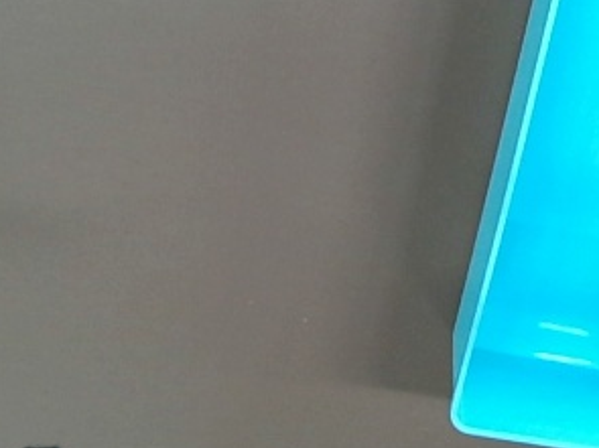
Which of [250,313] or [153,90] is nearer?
[153,90]

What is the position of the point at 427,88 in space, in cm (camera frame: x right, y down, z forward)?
(8.7, -9.3, 52.6)

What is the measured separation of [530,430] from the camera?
1.623ft

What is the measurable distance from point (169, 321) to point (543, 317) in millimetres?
277

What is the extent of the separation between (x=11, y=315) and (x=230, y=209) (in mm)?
190

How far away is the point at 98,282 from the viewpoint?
595 mm

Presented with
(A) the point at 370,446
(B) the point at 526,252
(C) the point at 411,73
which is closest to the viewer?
(C) the point at 411,73

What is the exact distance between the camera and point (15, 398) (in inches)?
24.92

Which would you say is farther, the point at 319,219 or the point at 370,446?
the point at 370,446

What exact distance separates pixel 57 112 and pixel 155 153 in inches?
2.85

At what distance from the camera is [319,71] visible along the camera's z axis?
0.53 m

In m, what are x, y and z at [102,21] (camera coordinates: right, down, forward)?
(-0.132, -0.137, 0.531)

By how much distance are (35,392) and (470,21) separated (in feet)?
1.41

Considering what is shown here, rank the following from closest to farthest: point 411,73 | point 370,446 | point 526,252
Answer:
point 411,73, point 526,252, point 370,446

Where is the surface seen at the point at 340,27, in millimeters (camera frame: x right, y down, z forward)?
(27, -131, 518)

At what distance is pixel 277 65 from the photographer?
53.1cm

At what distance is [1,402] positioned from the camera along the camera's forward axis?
636 mm

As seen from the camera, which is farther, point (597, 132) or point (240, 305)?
point (240, 305)

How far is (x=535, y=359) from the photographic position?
58.1 centimetres

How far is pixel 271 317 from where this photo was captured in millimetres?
591

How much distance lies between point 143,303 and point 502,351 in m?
0.27

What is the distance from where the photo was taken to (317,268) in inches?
22.68

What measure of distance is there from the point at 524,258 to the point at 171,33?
29.3cm
